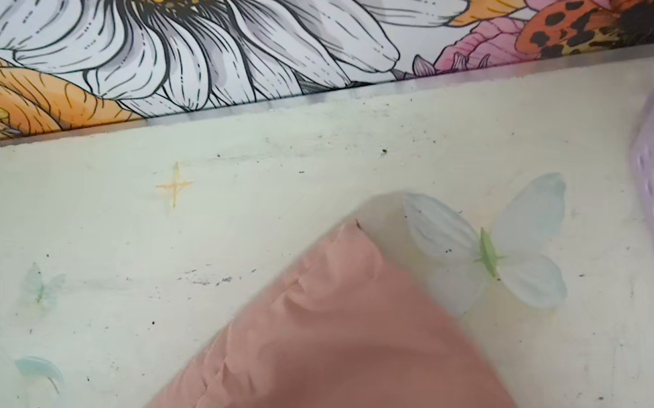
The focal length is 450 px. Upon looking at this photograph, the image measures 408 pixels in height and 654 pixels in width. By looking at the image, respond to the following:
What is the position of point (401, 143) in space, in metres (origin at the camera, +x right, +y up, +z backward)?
(0.053, 0.037, -0.329)

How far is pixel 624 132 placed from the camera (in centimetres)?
27.6

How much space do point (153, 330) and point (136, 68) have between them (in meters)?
0.184

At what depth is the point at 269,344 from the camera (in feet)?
0.954

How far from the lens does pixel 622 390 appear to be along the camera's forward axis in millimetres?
232

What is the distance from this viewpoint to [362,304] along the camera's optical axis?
0.283 meters

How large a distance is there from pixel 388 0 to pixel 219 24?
0.110 metres

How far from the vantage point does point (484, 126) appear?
31.0cm

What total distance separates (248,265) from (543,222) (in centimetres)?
21.0

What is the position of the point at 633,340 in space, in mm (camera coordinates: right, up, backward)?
(180, -74, -238)

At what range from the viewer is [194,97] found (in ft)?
1.338

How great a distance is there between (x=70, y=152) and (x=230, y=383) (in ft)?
0.865

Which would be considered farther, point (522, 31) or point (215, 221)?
point (215, 221)

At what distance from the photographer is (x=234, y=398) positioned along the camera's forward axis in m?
0.286

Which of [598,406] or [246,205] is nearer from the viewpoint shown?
[598,406]

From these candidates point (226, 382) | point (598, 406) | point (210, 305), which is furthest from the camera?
point (210, 305)

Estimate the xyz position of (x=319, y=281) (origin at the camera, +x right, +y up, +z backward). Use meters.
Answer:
(-0.004, -0.049, -0.296)

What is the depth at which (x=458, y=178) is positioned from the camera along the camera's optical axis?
1.003 ft

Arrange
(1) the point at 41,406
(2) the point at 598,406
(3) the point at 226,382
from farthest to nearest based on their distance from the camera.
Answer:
(1) the point at 41,406
(3) the point at 226,382
(2) the point at 598,406

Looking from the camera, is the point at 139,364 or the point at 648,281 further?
the point at 139,364

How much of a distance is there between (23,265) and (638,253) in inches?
19.00

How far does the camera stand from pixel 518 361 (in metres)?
0.257

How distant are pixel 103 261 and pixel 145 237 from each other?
0.043 metres
